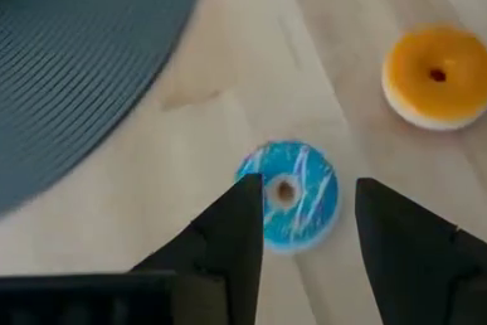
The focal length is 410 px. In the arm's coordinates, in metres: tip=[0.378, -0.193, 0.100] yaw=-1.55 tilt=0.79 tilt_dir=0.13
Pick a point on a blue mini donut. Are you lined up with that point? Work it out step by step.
Blue mini donut: pixel (287, 194)
Where the gripper would land, going straight down: (321, 249)
Gap right in the image ~ -0.016 m
Gap up in the image ~ 0.023 m
Image right, in the arm's axes = (cos(yaw), sin(yaw)) = (cos(-1.55), sin(-1.55)) = (0.021, -1.000)
Image up, in the arm's axes = (-sin(yaw), cos(yaw)) = (1.000, 0.021)
Move = gap right * image right + gap up * image up = -0.016 * (0.021, -1.000) + 0.023 * (1.000, 0.021) = (0.023, 0.016) m
New position = tip + move = (0.378, -0.193) + (0.023, 0.016) = (0.401, -0.177) m
Distance to move = sqrt(0.023**2 + 0.016**2) = 0.028 m
Lined up (within 0.02 m)? 0.028 >= 0.02, so no
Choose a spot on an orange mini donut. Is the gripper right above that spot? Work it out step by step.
Orange mini donut: pixel (441, 79)
Where the gripper would land, going straight down: (321, 249)
Gap right in the image ~ 0.065 m
Gap up in the image ~ 0.080 m
Image right, in the arm's axes = (cos(yaw), sin(yaw)) = (cos(-1.55), sin(-1.55)) = (0.021, -1.000)
Image up, in the arm's axes = (-sin(yaw), cos(yaw)) = (1.000, 0.021)
Move = gap right * image right + gap up * image up = 0.065 * (0.021, -1.000) + 0.080 * (1.000, 0.021) = (0.081, -0.063) m
New position = tip + move = (0.378, -0.193) + (0.081, -0.063) = (0.459, -0.256) m
Distance to move = sqrt(0.081**2 + (-0.063)**2) = 0.103 m
Lined up (within 0.02 m)? 0.103 >= 0.02, so no
